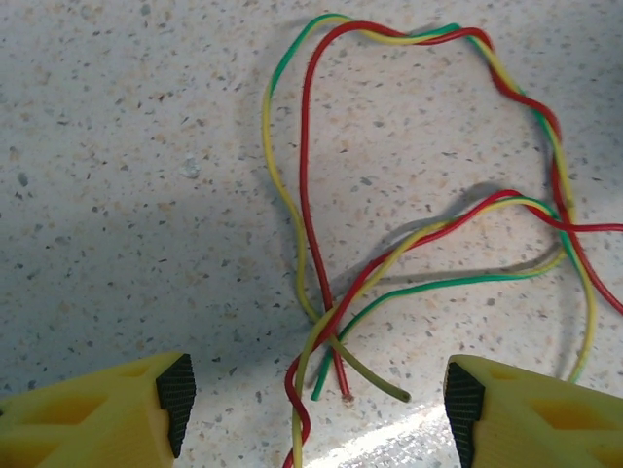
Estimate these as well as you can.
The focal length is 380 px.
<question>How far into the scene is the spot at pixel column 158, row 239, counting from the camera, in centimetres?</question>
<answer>Around 14.9 centimeters</answer>
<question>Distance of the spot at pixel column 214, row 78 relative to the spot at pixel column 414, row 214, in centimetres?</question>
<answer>Around 10.2 centimeters</answer>
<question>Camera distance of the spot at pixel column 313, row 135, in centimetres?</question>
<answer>Around 16.0 centimeters</answer>
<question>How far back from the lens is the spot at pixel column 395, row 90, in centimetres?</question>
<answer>Around 16.6 centimeters</answer>
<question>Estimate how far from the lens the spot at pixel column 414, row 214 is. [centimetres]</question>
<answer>Around 16.1 centimeters</answer>
